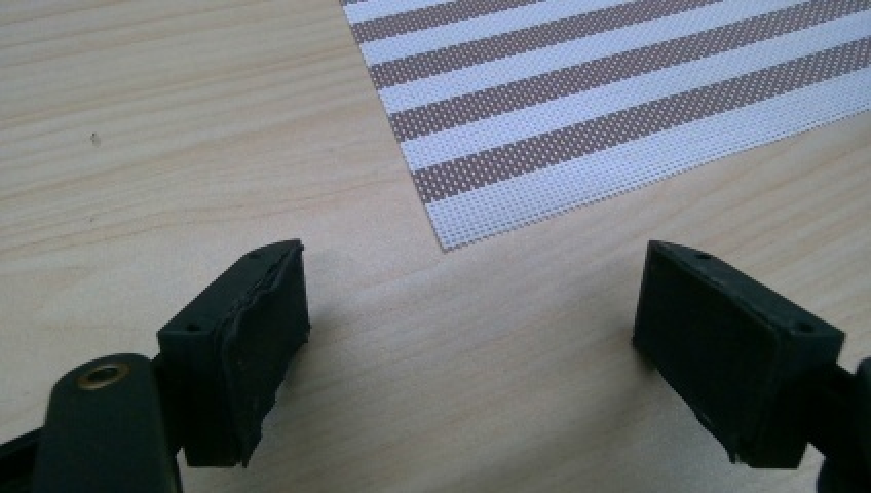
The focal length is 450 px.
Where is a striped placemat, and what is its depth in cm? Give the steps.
Position in the image: (561, 99)
Edges: (391, 124), (822, 124)
Apparent size = 822 − 391 = 431 px
Physical size ≈ 12.9 cm
Depth = focal length × physical size ÷ apparent size = 450 × 12.9 ÷ 431 = 13.5 cm
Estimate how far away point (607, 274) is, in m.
0.11
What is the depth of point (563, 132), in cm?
13.1
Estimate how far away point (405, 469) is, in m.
0.09
